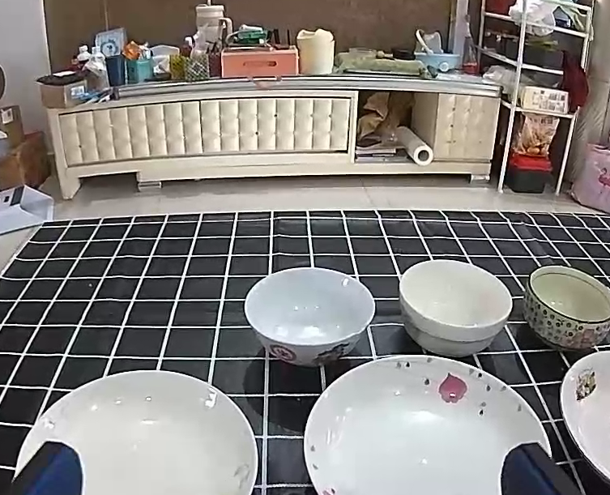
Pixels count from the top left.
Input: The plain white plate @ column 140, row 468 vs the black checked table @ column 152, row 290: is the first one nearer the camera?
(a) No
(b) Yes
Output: (b)
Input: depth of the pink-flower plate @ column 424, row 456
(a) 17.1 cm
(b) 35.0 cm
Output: (b)
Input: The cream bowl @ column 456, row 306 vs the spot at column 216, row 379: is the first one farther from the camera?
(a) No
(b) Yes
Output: (b)
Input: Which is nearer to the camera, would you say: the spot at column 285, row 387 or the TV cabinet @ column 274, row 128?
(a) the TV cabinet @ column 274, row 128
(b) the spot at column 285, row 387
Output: (b)
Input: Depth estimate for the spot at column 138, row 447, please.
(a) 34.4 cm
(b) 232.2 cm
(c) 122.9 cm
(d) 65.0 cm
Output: (a)
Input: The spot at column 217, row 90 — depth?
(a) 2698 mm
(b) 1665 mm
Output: (b)
